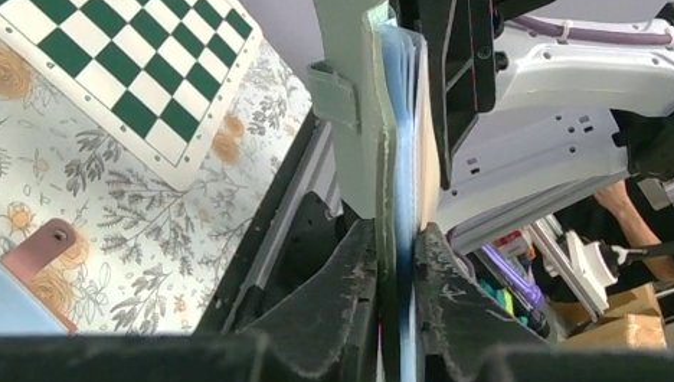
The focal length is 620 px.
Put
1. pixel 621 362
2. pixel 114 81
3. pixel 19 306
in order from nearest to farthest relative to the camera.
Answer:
pixel 621 362, pixel 19 306, pixel 114 81

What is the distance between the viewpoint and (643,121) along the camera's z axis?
48.2 centimetres

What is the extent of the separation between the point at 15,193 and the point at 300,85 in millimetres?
452

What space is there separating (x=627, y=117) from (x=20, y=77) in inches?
18.90

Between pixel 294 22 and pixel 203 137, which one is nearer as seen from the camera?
pixel 203 137

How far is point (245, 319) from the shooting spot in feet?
1.82

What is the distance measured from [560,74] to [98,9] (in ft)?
1.39

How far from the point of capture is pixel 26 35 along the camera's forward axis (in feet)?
1.67

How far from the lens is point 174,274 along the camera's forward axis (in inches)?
20.44

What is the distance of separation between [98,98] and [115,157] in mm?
56

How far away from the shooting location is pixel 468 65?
0.831ft

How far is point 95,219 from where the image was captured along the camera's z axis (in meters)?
0.48

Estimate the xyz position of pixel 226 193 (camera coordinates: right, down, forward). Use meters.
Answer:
(-0.105, 0.002, 0.617)

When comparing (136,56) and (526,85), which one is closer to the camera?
(526,85)

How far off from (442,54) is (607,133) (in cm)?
34.1

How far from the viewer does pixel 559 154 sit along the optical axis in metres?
0.52

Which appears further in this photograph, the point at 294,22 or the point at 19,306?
the point at 294,22

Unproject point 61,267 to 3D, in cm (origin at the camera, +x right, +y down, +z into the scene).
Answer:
(-18.5, 5.1, 44.4)

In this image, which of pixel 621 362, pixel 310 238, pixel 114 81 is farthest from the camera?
pixel 310 238

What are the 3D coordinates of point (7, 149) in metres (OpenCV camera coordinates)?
(-0.226, -0.030, 0.452)

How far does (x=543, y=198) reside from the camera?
0.89 metres

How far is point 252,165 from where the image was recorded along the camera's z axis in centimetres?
67.2

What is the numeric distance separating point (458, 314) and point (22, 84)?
48.2 centimetres
